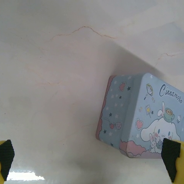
Q: From the camera, how far is the tin seen at (145,119) (cm)? Roughly is fine.
A: It's about 23 cm away.
Q: From the camera, how far is pixel (2,176) (cm)? Roughly is fine.
A: It's about 8 cm away.
Q: From the camera, how far is pixel (126,73) (cm)? Roughly is fine.
A: It's about 31 cm away.
Q: From the camera, how far is pixel (39,60) (cm)? Roughly is fine.
A: It's about 21 cm away.
